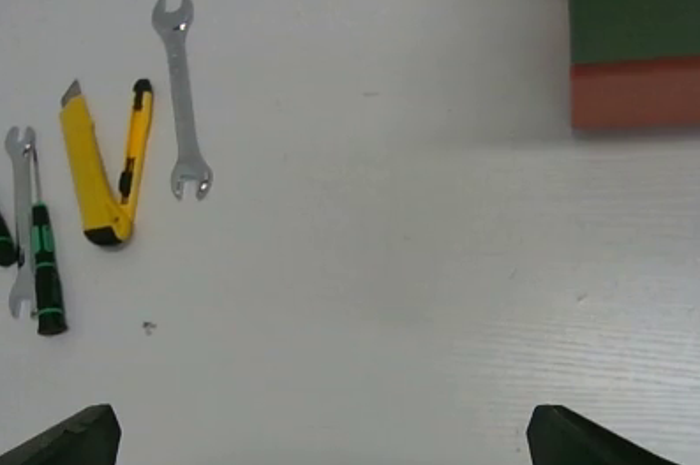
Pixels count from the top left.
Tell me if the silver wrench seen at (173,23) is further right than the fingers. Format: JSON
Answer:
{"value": false}
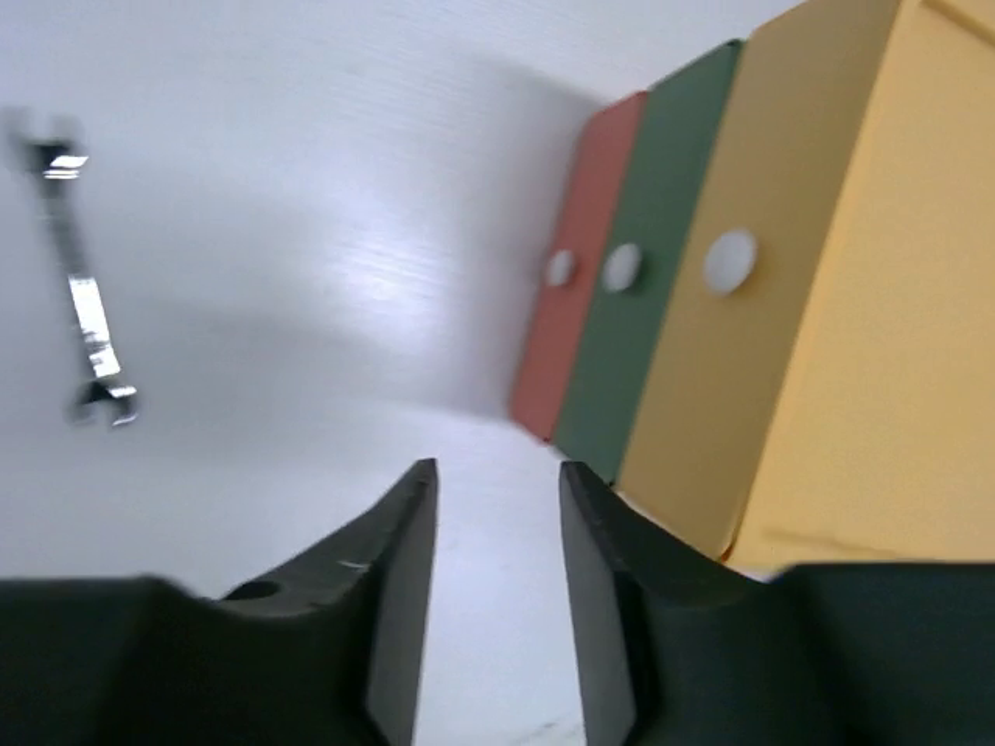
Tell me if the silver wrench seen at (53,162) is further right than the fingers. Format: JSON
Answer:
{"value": false}
